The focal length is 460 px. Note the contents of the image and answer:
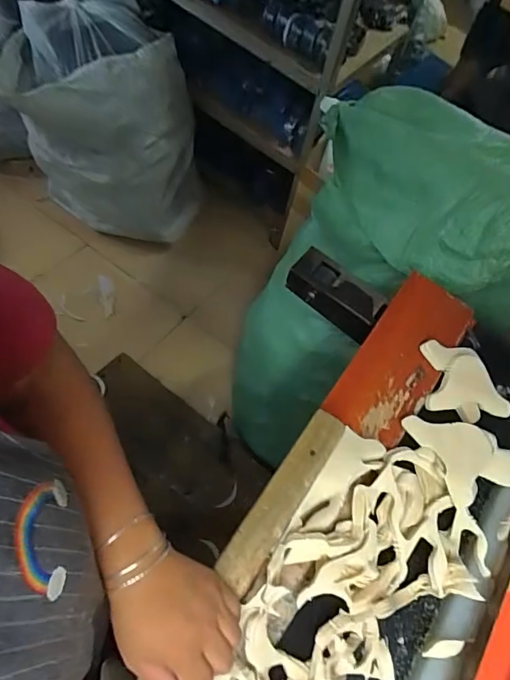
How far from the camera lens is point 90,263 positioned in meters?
1.817

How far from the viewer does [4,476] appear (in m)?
0.234

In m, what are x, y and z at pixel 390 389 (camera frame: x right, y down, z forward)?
(0.181, 0.067, 0.582)

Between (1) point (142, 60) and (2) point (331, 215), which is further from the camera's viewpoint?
(1) point (142, 60)

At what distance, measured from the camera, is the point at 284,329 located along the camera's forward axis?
115.8 cm

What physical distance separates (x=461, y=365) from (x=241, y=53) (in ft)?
4.404

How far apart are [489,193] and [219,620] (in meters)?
0.661

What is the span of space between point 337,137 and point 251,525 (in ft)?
2.753

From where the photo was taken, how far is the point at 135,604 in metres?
0.346

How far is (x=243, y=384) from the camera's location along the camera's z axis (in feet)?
4.476

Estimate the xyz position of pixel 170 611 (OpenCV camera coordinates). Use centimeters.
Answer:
(-6.7, 21.7, 34.6)

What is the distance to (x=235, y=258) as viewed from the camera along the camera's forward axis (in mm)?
1890

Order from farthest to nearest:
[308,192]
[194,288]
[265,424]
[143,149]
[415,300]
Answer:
[194,288], [143,149], [308,192], [265,424], [415,300]

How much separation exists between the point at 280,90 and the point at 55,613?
5.400 feet

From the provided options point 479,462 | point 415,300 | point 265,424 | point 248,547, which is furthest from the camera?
point 265,424

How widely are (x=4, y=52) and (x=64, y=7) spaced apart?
248 millimetres

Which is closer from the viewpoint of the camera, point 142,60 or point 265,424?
point 265,424

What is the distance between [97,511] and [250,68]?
1.568 m

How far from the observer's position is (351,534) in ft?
1.513

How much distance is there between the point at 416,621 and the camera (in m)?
0.455

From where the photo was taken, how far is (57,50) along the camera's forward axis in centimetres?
144.0

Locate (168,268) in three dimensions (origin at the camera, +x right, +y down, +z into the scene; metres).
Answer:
(-0.325, -0.263, 1.848)
